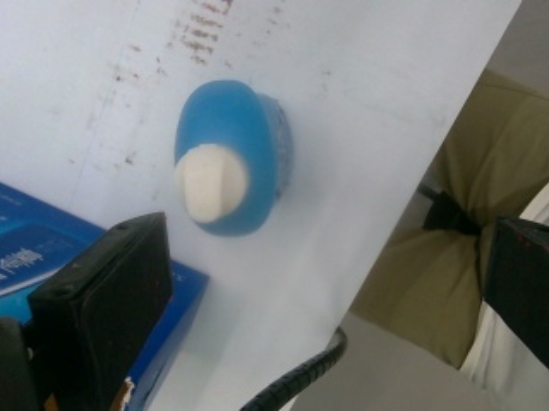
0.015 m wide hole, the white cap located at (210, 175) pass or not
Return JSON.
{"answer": false}

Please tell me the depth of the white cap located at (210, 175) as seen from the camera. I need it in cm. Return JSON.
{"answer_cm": 15.6}

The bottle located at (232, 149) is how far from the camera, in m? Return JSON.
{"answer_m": 0.168}

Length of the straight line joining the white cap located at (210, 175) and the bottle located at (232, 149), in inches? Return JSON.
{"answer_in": 0.8}

